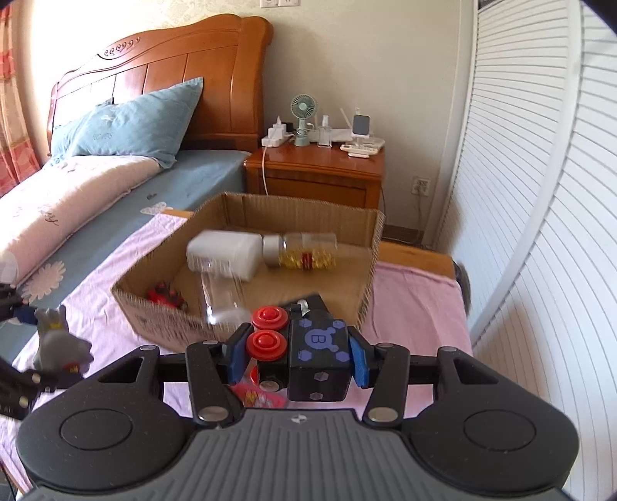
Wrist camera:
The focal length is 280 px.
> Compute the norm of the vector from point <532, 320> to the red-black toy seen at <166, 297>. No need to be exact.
0.57 m.
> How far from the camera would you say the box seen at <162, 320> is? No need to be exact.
0.25 m.
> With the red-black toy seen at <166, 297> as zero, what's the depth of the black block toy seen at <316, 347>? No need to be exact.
-0.19 m.
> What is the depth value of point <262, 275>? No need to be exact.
0.37 m.
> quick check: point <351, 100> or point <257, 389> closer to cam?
Point <257, 389>.
